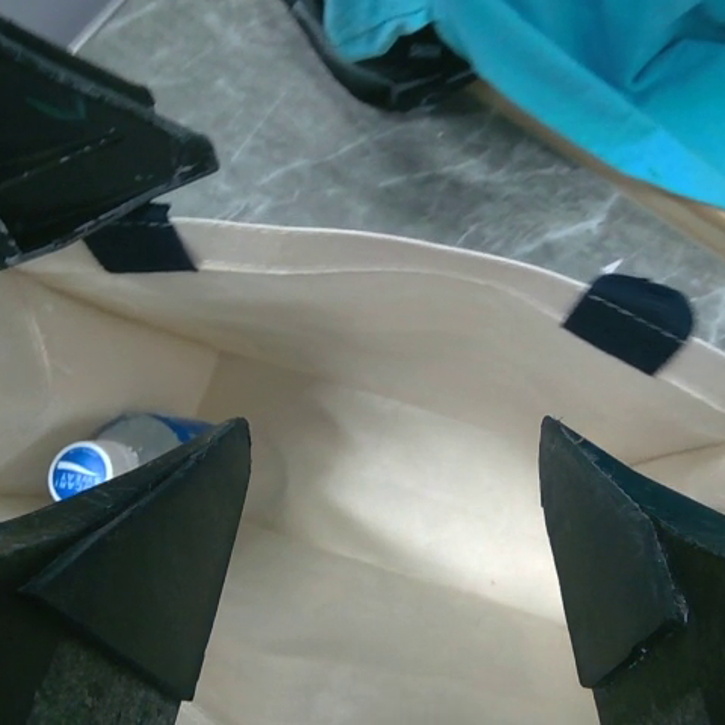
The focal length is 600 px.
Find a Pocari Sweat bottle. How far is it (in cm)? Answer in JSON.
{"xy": [133, 438], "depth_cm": 28.5}
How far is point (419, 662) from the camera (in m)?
0.297
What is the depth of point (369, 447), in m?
0.448
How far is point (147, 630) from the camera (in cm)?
9.4
